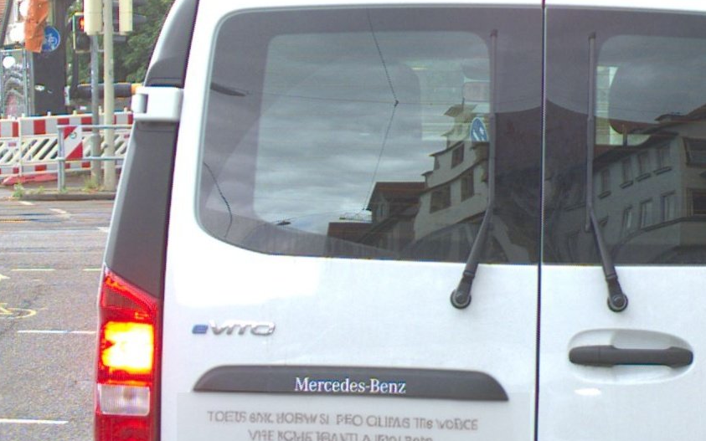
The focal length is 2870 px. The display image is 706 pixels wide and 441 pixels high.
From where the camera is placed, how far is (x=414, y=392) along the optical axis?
566cm

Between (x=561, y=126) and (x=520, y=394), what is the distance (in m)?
0.54

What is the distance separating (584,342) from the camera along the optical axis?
5675mm

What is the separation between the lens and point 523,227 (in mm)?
5693

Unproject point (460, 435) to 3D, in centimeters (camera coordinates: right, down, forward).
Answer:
(21, 43, 571)

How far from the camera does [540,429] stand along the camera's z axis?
5.71 meters

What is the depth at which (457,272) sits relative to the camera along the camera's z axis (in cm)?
568

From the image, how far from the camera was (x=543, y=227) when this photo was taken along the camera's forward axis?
18.6ft

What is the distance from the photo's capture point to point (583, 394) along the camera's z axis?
563 cm

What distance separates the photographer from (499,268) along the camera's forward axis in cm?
566

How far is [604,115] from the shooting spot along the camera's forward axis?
566cm

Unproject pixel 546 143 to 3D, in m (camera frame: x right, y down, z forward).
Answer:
(0.39, -0.15, 5.71)

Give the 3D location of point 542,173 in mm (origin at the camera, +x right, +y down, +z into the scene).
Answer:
(372, -91, 5650)
